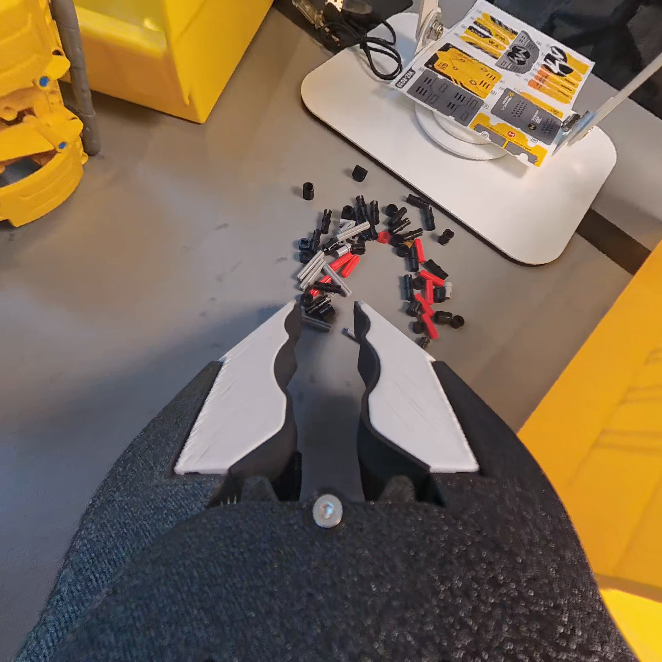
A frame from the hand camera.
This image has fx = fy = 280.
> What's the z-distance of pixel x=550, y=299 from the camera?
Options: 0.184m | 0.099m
0.184m
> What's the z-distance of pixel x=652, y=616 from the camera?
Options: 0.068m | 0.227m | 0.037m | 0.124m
0.068m
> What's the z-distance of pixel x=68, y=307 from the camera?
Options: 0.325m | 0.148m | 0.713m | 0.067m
0.148m
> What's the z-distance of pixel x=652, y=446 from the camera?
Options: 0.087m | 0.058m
0.087m
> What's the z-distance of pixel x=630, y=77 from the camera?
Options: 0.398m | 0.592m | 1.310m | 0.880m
1.310m
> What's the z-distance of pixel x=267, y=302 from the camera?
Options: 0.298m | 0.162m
0.162m
